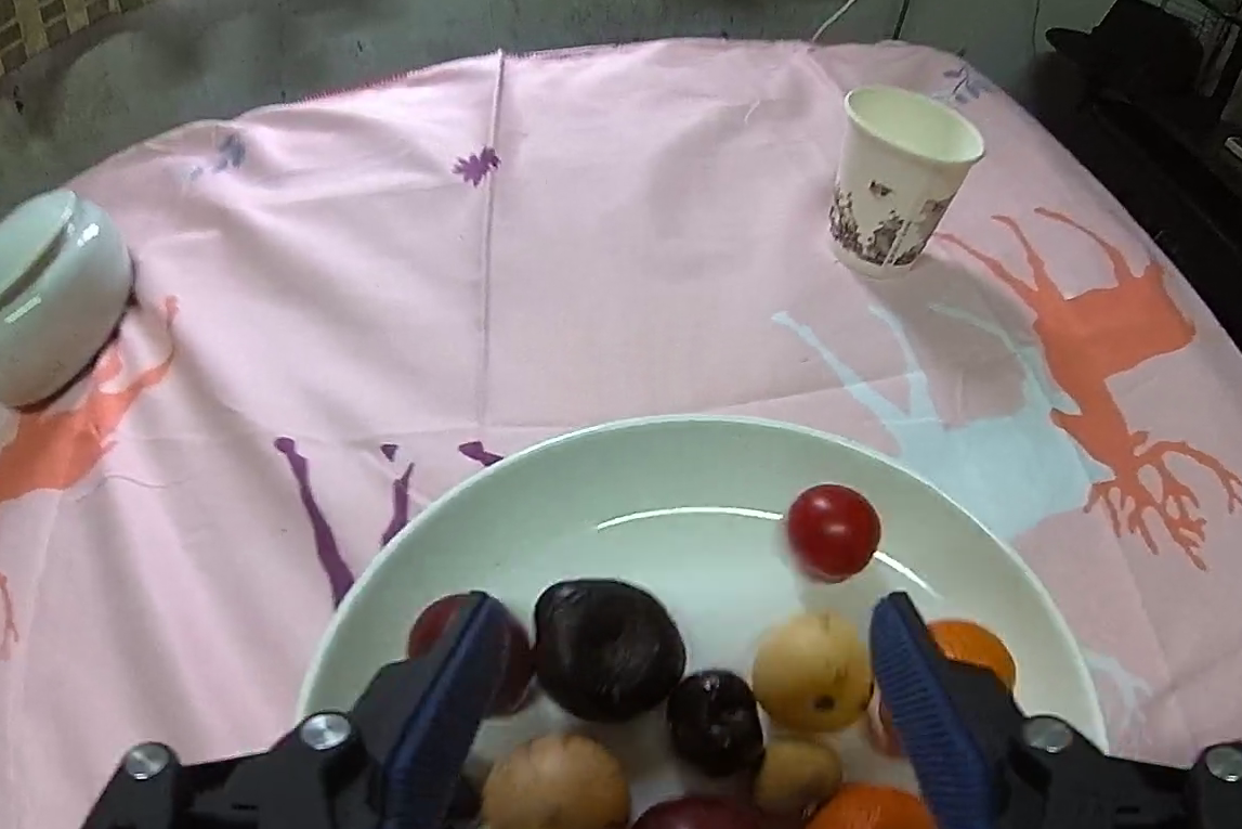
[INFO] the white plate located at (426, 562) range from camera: 200 millimetres
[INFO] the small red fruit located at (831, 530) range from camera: 208 millimetres
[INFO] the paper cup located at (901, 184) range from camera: 284 millimetres
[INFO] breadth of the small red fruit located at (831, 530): 32 millimetres
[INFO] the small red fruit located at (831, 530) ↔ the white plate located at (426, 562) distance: 131 millimetres
